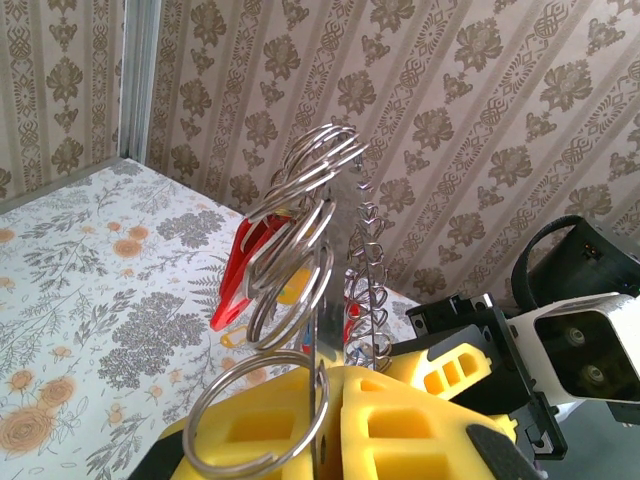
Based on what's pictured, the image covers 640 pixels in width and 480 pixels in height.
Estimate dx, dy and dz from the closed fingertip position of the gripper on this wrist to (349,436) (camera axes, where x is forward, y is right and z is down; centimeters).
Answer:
(-3.2, 0.2, -0.3)

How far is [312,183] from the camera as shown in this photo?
0.086m

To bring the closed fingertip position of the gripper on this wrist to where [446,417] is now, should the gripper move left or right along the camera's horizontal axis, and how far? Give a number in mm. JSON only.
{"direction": "right", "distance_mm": 19}

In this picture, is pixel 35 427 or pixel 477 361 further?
pixel 35 427

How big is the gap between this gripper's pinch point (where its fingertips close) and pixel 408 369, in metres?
0.106

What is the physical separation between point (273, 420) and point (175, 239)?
2.073ft

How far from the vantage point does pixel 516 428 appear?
197 mm

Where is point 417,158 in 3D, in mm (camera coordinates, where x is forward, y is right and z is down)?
(677, 163, -143)

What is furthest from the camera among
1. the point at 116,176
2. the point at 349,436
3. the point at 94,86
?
the point at 116,176

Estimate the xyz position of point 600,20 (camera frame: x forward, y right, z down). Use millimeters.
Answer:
(519, 373, -296)

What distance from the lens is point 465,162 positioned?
657 millimetres

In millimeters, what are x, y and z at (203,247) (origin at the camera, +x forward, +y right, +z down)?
(666, -205, 12)

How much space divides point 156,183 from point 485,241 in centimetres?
63.5

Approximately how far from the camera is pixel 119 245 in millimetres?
602

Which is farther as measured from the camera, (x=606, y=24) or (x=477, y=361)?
(x=606, y=24)

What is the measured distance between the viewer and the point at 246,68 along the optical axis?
2.253 feet

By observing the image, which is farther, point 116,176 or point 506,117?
point 116,176

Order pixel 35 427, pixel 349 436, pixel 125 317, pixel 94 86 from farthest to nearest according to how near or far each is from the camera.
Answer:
pixel 94 86 > pixel 125 317 > pixel 35 427 > pixel 349 436

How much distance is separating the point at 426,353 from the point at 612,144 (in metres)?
0.587

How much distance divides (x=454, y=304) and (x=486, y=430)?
18.5 centimetres

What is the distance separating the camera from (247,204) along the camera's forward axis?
2.713 ft

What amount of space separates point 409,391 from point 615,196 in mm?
711

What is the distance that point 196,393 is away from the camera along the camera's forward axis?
46.7 cm

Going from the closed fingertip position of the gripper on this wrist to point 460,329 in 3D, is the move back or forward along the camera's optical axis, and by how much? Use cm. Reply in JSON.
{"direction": "forward", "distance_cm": 11.4}

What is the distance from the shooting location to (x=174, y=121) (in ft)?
2.568

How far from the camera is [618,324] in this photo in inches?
6.52
